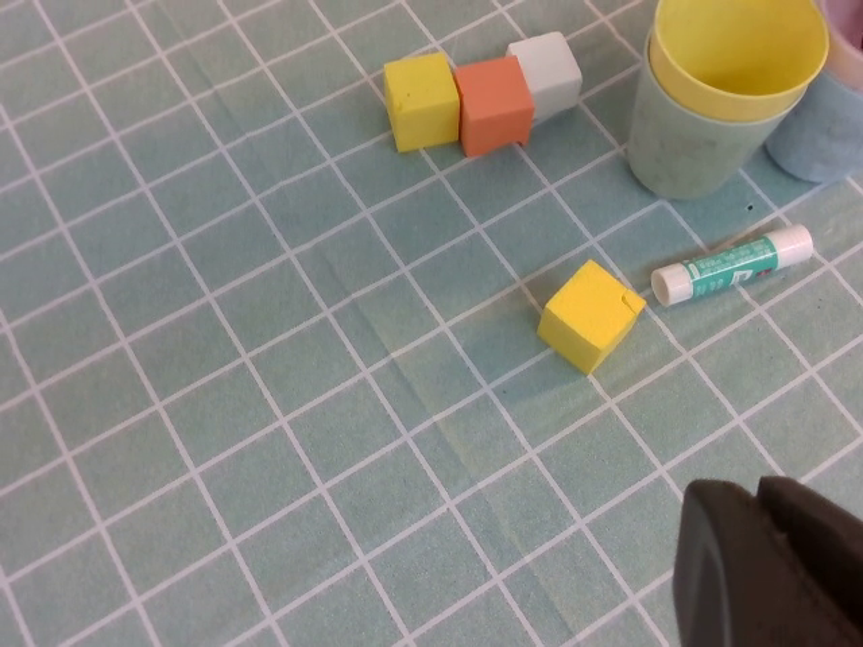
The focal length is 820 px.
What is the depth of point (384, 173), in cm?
45.8
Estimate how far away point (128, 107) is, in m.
0.474
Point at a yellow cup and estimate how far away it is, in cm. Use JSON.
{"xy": [732, 59], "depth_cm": 42.1}
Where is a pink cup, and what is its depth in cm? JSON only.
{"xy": [843, 23], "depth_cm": 39.8}
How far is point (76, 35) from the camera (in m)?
0.493
